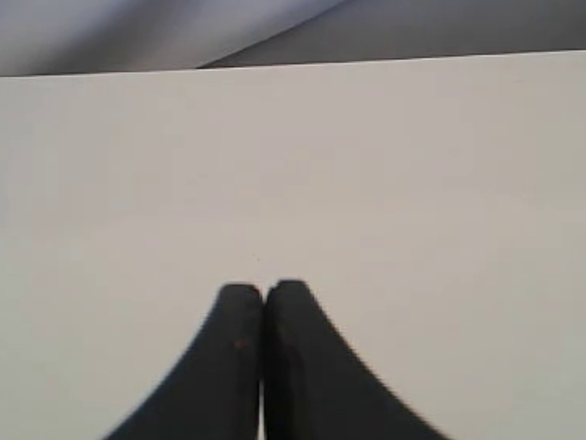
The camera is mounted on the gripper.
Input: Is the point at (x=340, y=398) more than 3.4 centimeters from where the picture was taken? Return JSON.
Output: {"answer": true}
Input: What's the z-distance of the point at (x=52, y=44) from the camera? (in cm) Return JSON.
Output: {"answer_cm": 91.8}
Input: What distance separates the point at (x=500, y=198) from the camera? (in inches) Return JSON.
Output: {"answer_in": 19.6}
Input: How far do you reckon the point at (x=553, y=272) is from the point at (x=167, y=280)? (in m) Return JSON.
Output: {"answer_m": 0.215}
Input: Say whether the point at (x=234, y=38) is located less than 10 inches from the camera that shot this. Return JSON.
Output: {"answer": false}
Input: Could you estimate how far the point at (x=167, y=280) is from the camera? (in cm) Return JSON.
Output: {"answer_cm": 44.1}
